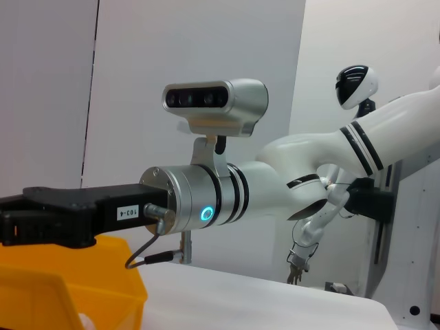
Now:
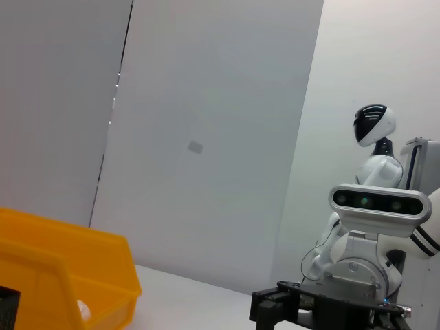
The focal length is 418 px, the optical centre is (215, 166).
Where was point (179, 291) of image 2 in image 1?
[182, 282]
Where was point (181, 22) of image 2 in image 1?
out of view
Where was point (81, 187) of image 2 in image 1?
[64, 181]
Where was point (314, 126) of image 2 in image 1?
[293, 93]
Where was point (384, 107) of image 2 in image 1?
[364, 68]
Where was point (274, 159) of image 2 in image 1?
[268, 134]
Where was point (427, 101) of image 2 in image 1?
[403, 58]
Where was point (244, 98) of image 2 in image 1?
[231, 72]
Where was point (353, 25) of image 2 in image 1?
out of view
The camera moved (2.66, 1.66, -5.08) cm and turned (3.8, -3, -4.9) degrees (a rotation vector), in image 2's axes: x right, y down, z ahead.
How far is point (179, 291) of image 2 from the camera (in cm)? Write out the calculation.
Same point in image 1: (182, 282)
Lens distortion: small
Corrected for the turn = (182, 282) rotated by (-3.8, 3, 4.9) degrees = (192, 310)
Parallax in y = 310 - 291 = 19 px
Pixels from centre = 310 - 166 = 144 px
Depth = (focal length * move down - pixels from centre * move ahead) / parallax = (418 * 1.66 - 144 * (-5.08)) / 19 = (693.88 - (-731.52)) / 19 = 1425.4 / 19 = 75.0 cm
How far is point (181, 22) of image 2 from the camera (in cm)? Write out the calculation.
Same point in image 1: out of view, so can't triangulate
Depth ~ 89.9 cm
